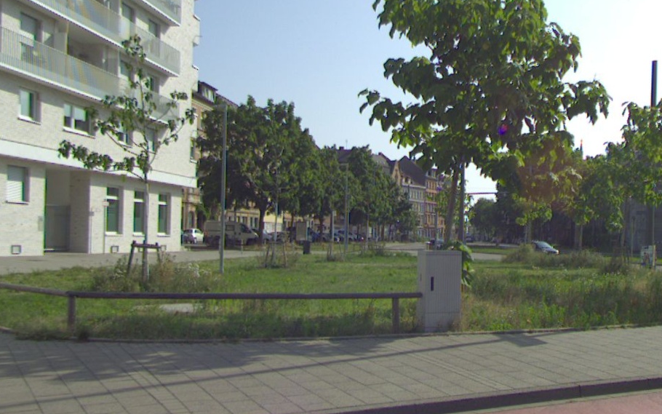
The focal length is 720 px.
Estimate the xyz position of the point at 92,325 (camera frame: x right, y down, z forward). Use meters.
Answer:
(-3.05, 1.47, 9.37)

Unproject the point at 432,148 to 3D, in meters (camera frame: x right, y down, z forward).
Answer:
(2.08, -1.15, 14.65)

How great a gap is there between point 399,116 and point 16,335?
7524mm

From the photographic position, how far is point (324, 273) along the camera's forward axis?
77.0 feet

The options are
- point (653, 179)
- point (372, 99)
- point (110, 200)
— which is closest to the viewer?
point (372, 99)

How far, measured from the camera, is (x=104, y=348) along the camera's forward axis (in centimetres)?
818

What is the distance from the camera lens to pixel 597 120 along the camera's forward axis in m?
11.9

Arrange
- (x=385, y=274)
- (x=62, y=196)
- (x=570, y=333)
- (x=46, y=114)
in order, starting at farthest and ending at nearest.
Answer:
(x=62, y=196)
(x=46, y=114)
(x=385, y=274)
(x=570, y=333)

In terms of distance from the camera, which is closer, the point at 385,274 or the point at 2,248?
the point at 385,274

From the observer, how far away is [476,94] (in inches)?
433

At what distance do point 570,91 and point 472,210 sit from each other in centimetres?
4013

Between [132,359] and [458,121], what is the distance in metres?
6.81

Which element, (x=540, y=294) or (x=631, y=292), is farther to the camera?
(x=631, y=292)

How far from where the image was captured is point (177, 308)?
11.6 metres

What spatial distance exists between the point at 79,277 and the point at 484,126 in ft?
40.2

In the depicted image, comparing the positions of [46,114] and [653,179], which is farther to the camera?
[46,114]

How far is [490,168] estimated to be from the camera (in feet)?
40.7

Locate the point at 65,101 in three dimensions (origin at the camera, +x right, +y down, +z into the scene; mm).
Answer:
(-11391, -4359, 32063)

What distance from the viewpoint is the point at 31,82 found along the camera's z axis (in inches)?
1159

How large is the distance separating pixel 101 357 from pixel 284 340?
2.28 metres

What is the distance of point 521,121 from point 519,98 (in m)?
0.47

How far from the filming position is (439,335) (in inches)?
379

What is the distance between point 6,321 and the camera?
9802 mm
